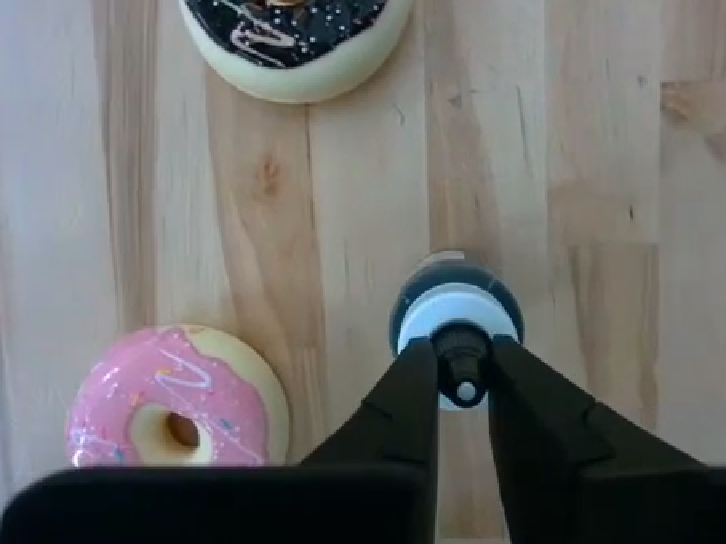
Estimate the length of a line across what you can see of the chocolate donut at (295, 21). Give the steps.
Actual size: about 7.1 cm
Edges: (191, 38), (400, 38)
Size in the image = 400 - 191 = 209 px
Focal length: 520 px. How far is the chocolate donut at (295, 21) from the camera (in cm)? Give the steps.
Distance from the camera = focal length * actual size / size in the image = 520 * 7.1 / 209 = 17.7 cm
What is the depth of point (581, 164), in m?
0.199
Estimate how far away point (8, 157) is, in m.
0.208
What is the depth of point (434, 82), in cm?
19.8
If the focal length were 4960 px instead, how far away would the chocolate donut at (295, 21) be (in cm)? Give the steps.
Distance from the camera = focal length * actual size / size in the image = 4960 * 7.1 / 209 = 168.5 cm
